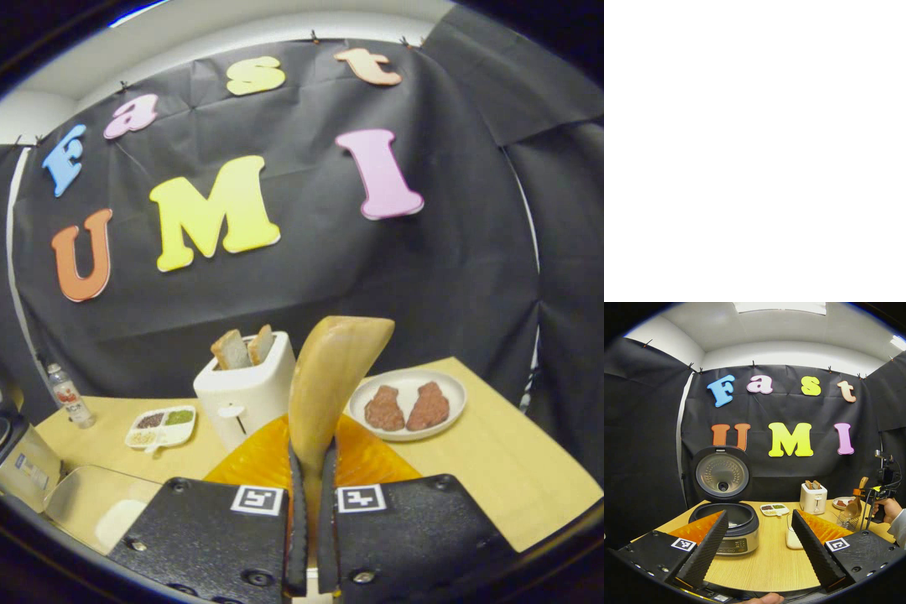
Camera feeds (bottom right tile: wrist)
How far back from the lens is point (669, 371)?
Approximately 728 millimeters.

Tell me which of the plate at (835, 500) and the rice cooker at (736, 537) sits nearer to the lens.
The rice cooker.

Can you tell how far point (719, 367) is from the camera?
Approximately 1039 millimeters.

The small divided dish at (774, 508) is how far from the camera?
Approximately 688 millimeters.

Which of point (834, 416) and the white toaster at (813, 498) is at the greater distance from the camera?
Point (834, 416).

